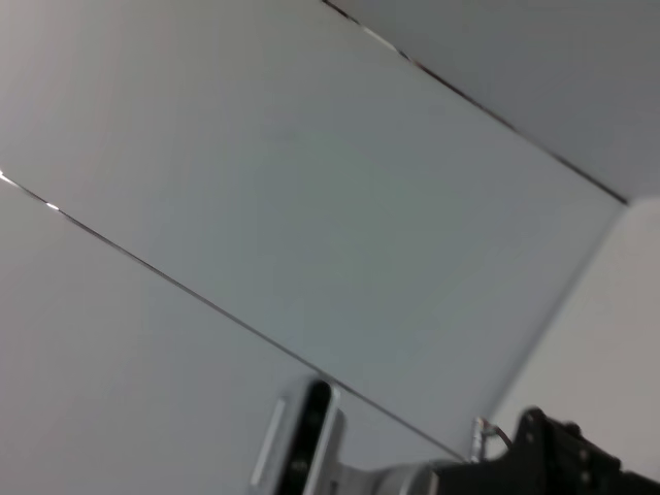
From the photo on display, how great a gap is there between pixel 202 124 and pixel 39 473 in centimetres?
46.5

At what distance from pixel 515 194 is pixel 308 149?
0.28 m

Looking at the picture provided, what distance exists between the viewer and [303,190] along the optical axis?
792mm

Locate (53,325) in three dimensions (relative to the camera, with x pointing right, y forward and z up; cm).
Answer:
(-34.0, 75.4, -9.1)

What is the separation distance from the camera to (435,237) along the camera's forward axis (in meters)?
0.81

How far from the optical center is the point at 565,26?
623 millimetres

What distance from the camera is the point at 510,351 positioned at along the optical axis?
82.2cm

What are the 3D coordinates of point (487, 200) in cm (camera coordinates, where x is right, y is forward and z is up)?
(19.7, 82.1, 6.4)

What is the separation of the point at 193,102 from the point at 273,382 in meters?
0.36

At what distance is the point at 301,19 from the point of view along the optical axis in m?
0.79

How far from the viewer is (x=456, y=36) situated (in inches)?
29.12

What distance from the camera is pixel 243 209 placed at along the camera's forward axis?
30.80 inches

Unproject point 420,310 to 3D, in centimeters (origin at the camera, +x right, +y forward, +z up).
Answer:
(10.8, 81.1, -8.0)

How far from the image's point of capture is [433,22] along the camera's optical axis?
0.74 m

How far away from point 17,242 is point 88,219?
0.280 ft

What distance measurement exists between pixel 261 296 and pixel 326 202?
0.14 meters

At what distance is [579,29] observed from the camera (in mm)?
616

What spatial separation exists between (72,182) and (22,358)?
21.9cm
